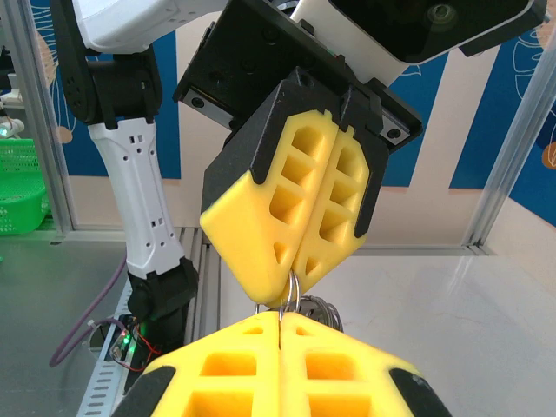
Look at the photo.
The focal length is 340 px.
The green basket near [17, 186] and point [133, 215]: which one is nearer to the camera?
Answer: point [133, 215]
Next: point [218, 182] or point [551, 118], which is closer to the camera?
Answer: point [218, 182]
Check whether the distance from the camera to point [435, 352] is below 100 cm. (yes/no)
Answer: yes
